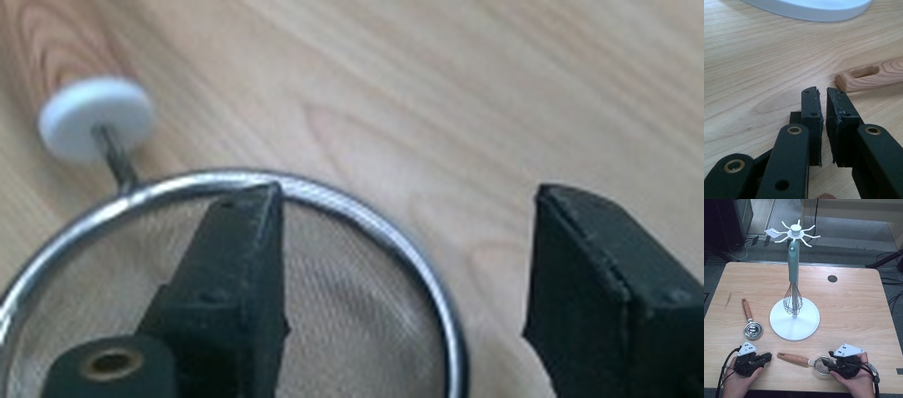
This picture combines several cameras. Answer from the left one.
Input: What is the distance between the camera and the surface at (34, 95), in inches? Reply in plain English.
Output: Somewhere near 5.2 inches.
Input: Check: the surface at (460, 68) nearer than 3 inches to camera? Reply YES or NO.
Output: NO
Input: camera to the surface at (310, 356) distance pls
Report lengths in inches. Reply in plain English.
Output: About 5.1 inches.
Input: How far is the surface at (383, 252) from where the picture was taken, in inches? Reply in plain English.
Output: 5.3 inches, roughly.
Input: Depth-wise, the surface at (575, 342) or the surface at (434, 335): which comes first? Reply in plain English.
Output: The surface at (575, 342) is nearer the lens.
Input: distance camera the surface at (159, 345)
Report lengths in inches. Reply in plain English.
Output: Close to 2.8 inches.
